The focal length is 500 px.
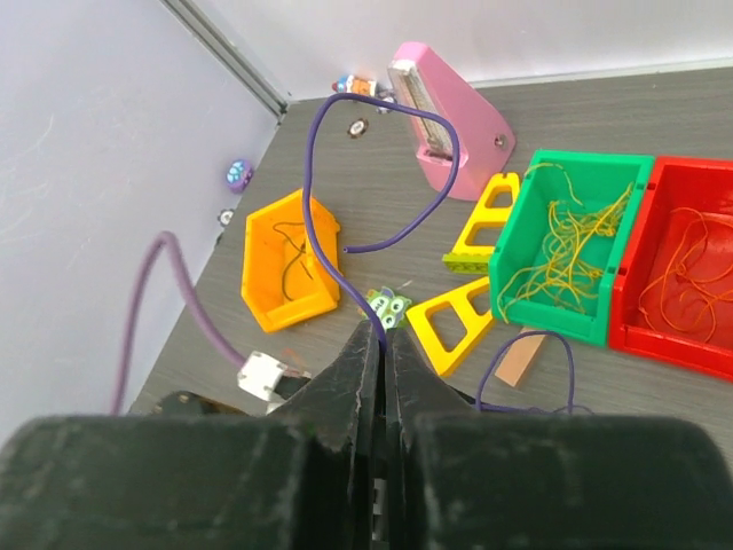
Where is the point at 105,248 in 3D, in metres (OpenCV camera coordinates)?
(-0.431, -0.045, 0.840)

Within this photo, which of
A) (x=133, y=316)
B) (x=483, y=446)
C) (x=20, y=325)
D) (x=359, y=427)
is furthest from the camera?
(x=133, y=316)

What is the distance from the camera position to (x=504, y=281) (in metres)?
0.51

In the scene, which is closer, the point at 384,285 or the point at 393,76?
the point at 393,76

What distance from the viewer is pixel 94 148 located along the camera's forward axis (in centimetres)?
80.5

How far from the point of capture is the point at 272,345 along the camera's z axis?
72.5 centimetres

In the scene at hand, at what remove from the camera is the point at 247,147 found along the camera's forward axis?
102.0 cm

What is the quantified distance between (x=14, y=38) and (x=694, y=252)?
0.90m

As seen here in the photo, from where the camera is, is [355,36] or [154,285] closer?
[355,36]

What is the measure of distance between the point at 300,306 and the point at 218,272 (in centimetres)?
27.1

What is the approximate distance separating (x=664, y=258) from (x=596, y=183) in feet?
0.33

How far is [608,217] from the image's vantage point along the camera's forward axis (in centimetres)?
50.1

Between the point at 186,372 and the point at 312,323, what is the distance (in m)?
0.25

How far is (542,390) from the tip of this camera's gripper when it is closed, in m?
0.40

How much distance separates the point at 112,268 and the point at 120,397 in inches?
9.15

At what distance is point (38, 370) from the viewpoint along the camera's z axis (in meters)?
0.79

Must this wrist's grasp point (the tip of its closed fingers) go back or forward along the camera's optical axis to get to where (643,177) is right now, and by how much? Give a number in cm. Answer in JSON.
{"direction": "forward", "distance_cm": 29.8}

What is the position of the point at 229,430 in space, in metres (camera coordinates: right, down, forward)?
(-0.009, 0.011, 0.035)

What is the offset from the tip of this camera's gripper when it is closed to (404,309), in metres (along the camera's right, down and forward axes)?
(0.043, 0.025, 0.456)

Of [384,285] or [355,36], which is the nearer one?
[384,285]

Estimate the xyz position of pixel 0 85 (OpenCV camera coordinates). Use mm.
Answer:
(-502, -261, 703)

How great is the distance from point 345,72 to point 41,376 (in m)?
0.70

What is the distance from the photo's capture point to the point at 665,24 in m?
0.55

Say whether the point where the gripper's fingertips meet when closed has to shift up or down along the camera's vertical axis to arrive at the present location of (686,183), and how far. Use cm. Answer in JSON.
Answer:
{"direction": "up", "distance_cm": 10.3}

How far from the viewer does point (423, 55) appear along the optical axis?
1.699 feet

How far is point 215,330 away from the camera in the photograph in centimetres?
77.8

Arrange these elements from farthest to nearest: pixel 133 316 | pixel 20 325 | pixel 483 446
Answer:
pixel 133 316
pixel 20 325
pixel 483 446
